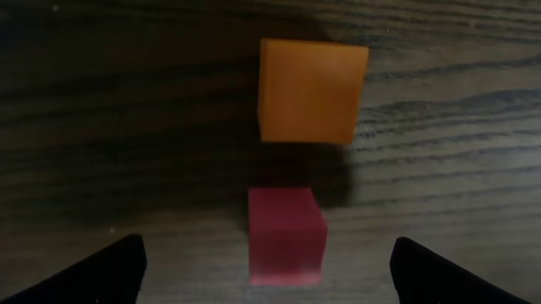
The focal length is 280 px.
> How wide should I open the fingers to get around the red cube at pixel (286, 234)? Give it in m. Answer in JSON.
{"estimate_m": 0.025}
> What's the depth of the red cube at pixel (286, 234) in this frame? Give it in m. Answer in JSON.
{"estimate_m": 0.087}
> Where along the depth axis is the orange cube at pixel (313, 90), counting from the camera? Give it in m. Answer in JSON.
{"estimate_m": 0.070}
> The orange cube at pixel (313, 90) to the red cube at pixel (286, 234), how far? Give it in m. Answer in JSON.
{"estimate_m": 0.045}
